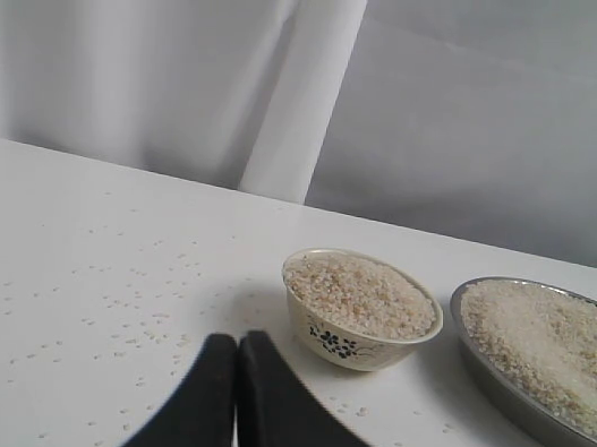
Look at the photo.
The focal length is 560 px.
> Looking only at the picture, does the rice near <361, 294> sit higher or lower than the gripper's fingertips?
Higher
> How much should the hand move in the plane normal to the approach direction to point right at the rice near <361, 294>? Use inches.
Right: 4.0in, down: 4.7in
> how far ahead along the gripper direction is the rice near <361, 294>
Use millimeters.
~302mm
